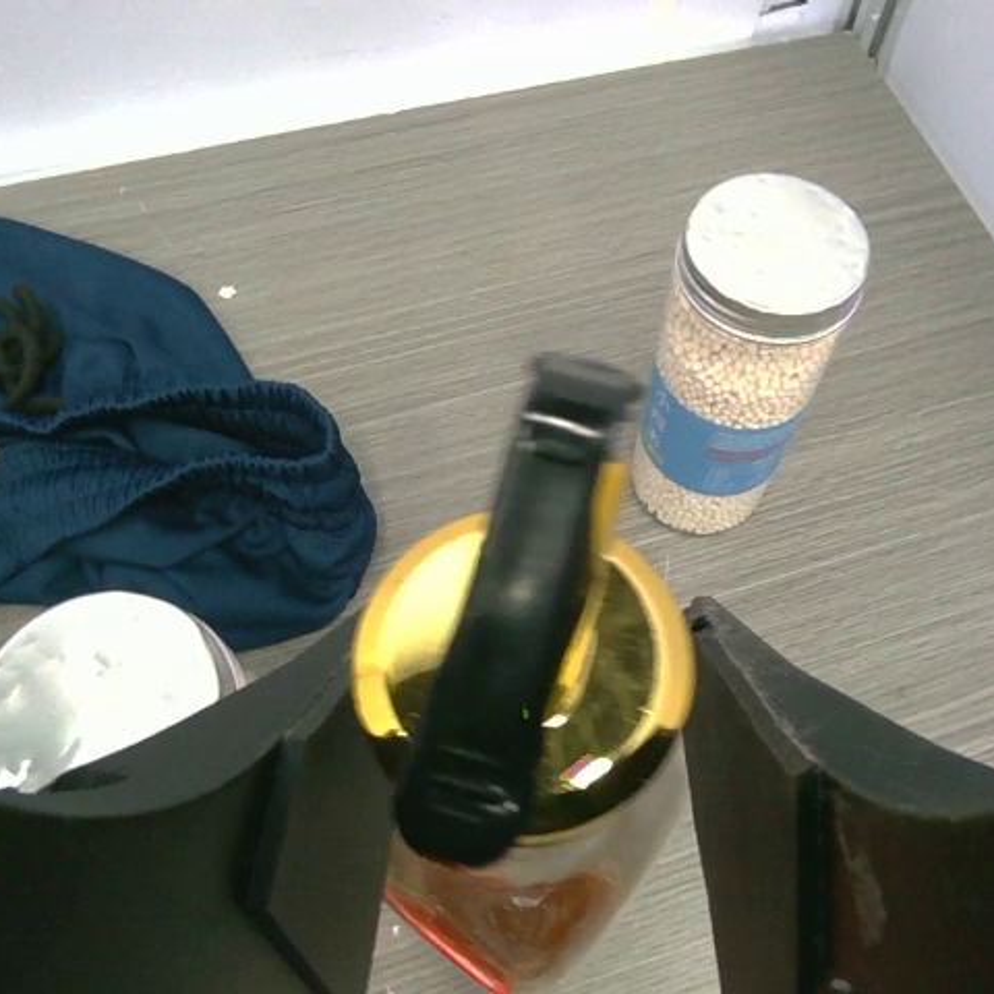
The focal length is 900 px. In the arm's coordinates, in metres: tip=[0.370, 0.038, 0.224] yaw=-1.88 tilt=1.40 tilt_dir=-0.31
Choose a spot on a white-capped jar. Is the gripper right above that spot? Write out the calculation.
White-capped jar: pixel (773, 247)
Going straight down, the gripper lands at: (540, 616)
Error right in the image ≈ 0.068 m
Error up in the image ≈ 0.141 m
Image right, in the arm's axes = (cos(yaw), sin(yaw)) = (cos(-1.88), sin(-1.88)) = (-0.304, -0.953)
Image up, in the arm's axes = (-sin(yaw), cos(yaw)) = (0.953, -0.304)
Move = error right * image right + error up * image up = 0.068 * (-0.304, -0.953) + 0.141 * (0.953, -0.304) = (0.114, -0.108) m
Goal = tip + move = (0.370, 0.038) + (0.114, -0.108) = (0.484, -0.070) m
Distance to move = sqrt(0.114^2 + (-0.108)^2) = 0.157 m
Lined up (within 0.02 m)? 0.157 >= 0.02, so no
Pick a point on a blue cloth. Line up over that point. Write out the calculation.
Blue cloth: pixel (170, 491)
Going straight down, the gripper lands at: (540, 616)
Error right in the image ≈ -0.138 m
Error up in the image ≈ 0.110 m
Image right, in the arm's axes = (cos(yaw), sin(yaw)) = (cos(-1.88), sin(-1.88)) = (-0.304, -0.953)
Image up, in the arm's axes = (-sin(yaw), cos(yaw)) = (0.953, -0.304)
Move = error right * image right + error up * image up = -0.138 * (-0.304, -0.953) + 0.110 * (0.953, -0.304) = (0.147, 0.098) m
Goal = tip + move = (0.370, 0.038) + (0.147, 0.098) = (0.517, 0.136) m
Distance to move = sqrt(0.147^2 + 0.098^2) = 0.177 m
Lined up already (within 0.02 m)? 0.177 >= 0.02, so no
